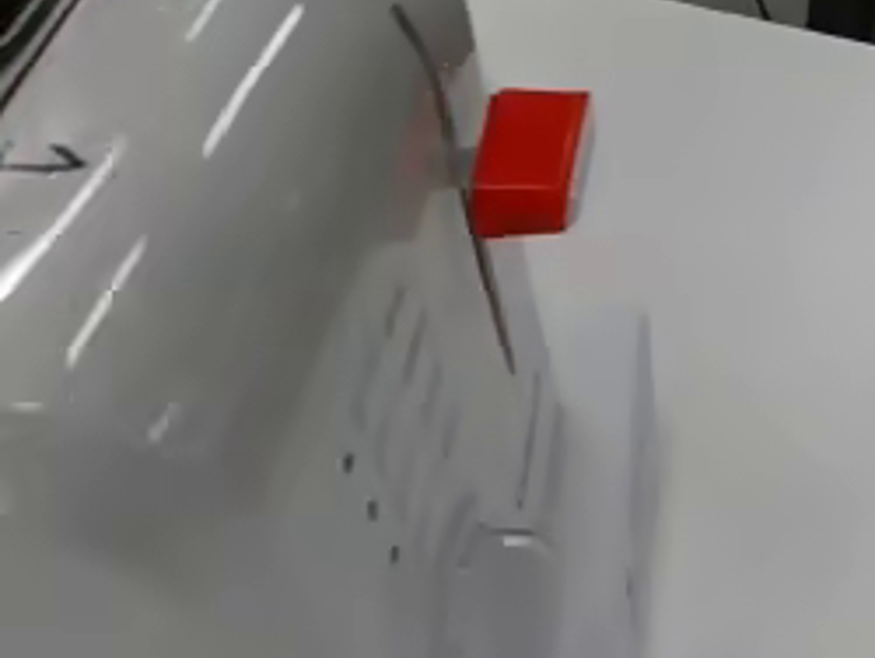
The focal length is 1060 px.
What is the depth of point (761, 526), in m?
0.384
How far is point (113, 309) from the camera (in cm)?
13.2
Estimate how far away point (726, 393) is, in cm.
42.3
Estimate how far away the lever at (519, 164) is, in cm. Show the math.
True span ≈ 2.2 cm
Endpoints: (470, 164), (582, 164)
Span in pixels = 582 - 470 = 112 px
Depth = focal length * true span / span in pixels = 1060 * 2.2 / 112 = 20.8 cm
